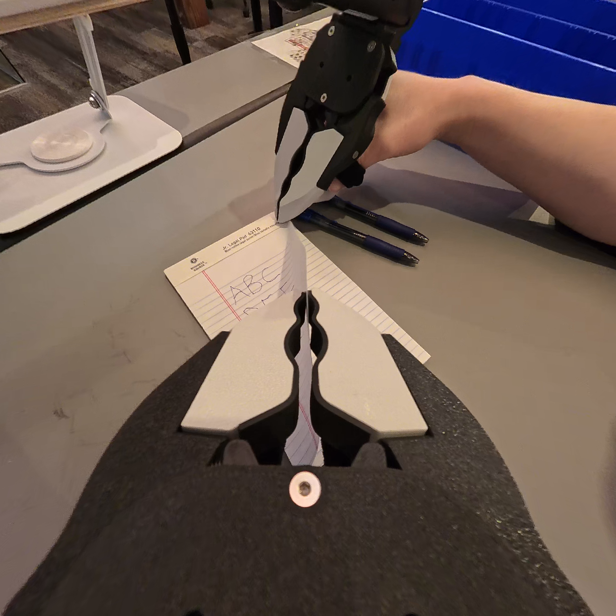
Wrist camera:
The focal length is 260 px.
the surface at (238, 55) / the surface at (568, 344) distance (m): 0.62
the surface at (139, 493) depth estimate (m): 0.05
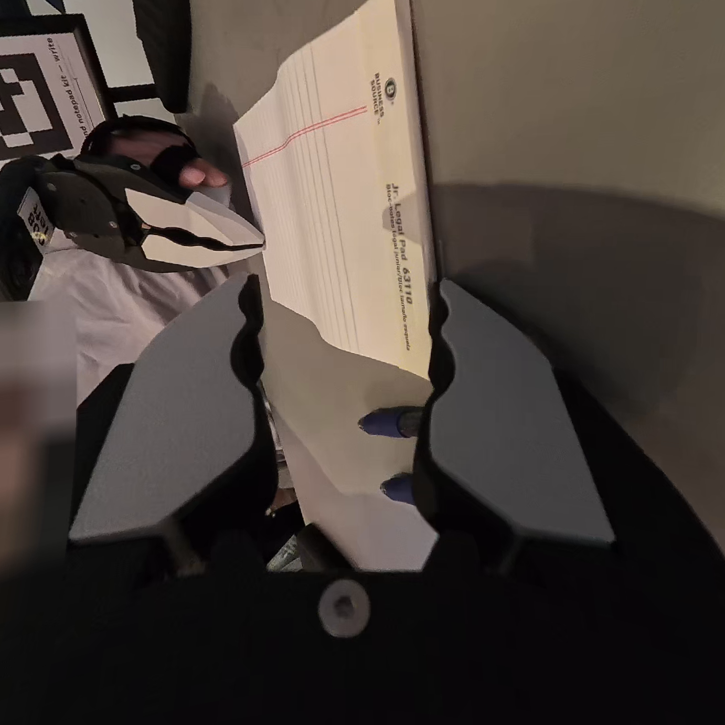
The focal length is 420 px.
the surface at (105, 98) / the surface at (484, 240) distance (m): 0.88
the surface at (105, 98) depth estimate (m): 0.69
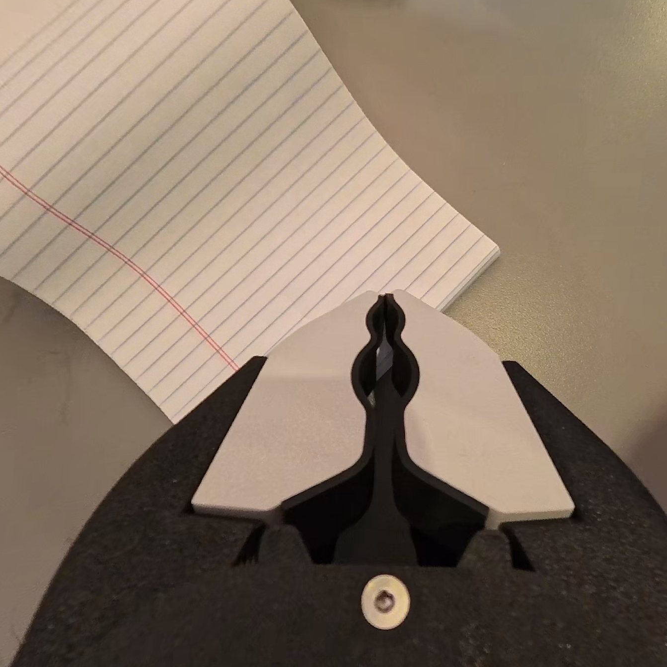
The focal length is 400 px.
the surface at (279, 435) / the surface at (232, 146) distance (m): 0.13
the surface at (197, 12) depth estimate (m): 0.14
